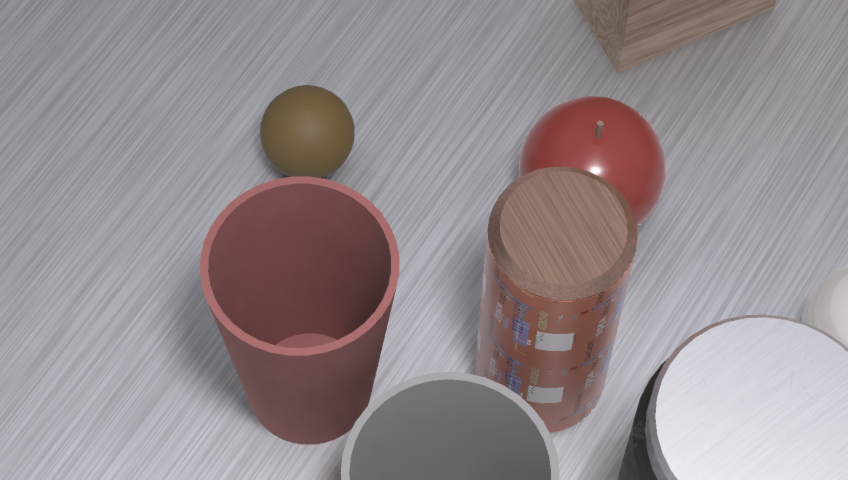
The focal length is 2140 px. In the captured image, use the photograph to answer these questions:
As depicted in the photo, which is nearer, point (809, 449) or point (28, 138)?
point (809, 449)

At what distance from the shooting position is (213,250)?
77.5cm

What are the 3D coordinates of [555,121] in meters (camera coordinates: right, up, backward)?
(0.053, 0.048, -0.869)

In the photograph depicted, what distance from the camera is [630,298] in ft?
2.920

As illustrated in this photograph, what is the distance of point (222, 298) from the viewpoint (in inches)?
31.31

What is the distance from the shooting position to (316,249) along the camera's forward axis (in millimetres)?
821

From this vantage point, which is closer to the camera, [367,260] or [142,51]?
[367,260]

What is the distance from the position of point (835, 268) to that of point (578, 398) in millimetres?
139

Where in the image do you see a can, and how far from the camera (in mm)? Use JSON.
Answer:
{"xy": [555, 290], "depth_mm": 745}

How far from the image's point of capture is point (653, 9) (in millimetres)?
902

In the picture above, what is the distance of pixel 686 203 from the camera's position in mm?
911

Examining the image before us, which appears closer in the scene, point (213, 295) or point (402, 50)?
point (213, 295)

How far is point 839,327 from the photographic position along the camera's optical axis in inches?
32.73

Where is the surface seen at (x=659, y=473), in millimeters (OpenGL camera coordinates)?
(77, -76, -701)

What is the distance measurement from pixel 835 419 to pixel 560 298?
0.105 meters

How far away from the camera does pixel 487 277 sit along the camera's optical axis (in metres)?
0.775

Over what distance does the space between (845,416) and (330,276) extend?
224 millimetres

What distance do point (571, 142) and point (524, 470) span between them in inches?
5.62
